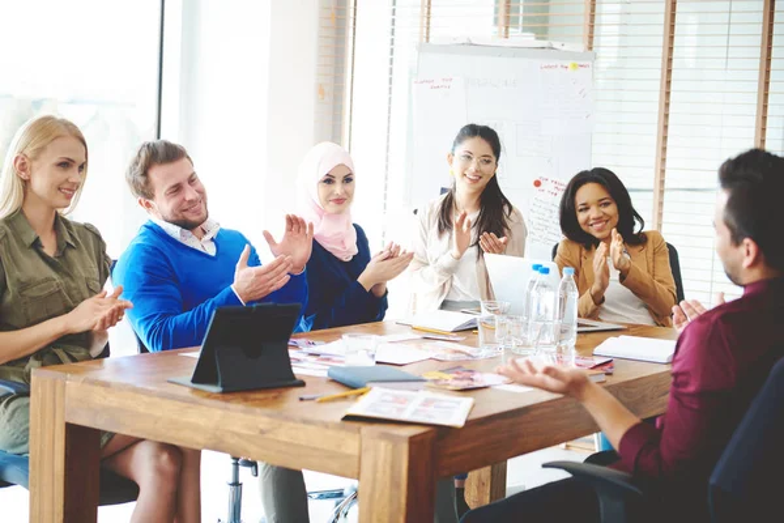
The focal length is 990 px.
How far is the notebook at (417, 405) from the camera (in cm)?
181.3
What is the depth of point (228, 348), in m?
2.00
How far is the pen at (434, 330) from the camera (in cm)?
294.5
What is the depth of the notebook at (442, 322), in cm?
303.1
